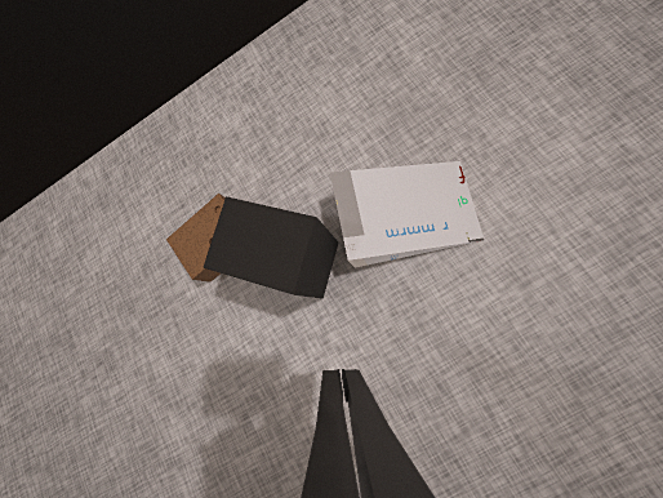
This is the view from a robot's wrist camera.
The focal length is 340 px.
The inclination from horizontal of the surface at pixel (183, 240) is 0°.
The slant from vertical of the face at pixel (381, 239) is 66°.
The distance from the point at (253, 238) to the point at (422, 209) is 0.133 meters.
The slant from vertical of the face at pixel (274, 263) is 90°.
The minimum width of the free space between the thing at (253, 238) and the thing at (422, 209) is 0.009 meters.
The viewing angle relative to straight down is 14°.
